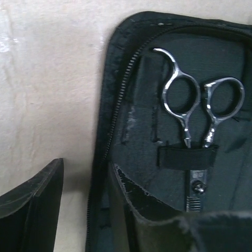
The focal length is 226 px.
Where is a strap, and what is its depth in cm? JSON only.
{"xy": [185, 156], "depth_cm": 14.9}
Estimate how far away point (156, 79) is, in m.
0.136
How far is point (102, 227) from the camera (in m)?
0.166
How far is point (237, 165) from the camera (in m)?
0.160
